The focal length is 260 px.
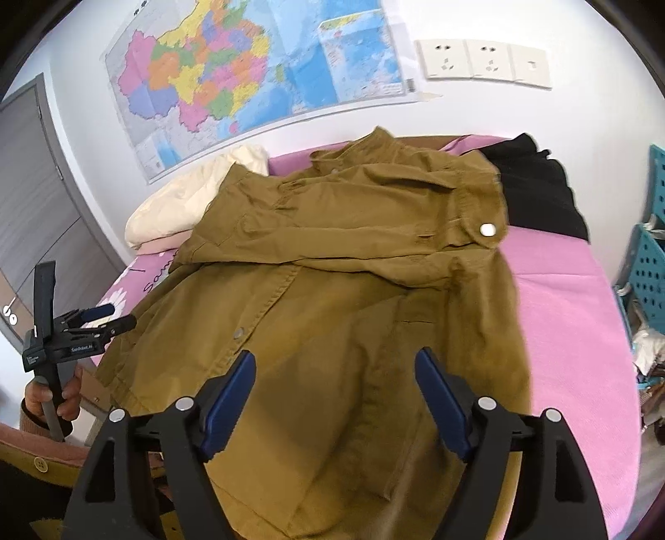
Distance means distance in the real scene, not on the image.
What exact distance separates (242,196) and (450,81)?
43.2 cm

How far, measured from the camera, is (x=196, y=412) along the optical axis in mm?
66

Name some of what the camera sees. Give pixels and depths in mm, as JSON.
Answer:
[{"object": "black garment", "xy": [536, 187], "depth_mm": 255}, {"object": "map", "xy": [249, 75], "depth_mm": 408}]

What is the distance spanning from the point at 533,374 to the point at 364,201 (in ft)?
0.85

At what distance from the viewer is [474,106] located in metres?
0.34

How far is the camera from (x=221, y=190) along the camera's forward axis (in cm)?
40.8

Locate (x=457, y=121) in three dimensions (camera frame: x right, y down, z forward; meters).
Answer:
(0.240, -0.310, 0.379)

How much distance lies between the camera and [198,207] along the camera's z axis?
460 millimetres

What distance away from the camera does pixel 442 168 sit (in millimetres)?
296

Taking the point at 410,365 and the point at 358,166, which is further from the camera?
the point at 358,166

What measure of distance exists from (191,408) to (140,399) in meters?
0.21

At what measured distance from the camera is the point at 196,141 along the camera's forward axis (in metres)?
0.56

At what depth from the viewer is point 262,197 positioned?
14.46 inches

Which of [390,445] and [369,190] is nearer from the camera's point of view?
[390,445]

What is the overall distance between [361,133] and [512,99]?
32.6cm

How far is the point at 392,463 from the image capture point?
11.6cm

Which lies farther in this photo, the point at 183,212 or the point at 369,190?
the point at 183,212

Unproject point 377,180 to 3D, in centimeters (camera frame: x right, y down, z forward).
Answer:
(5.8, -13.3, 30.9)
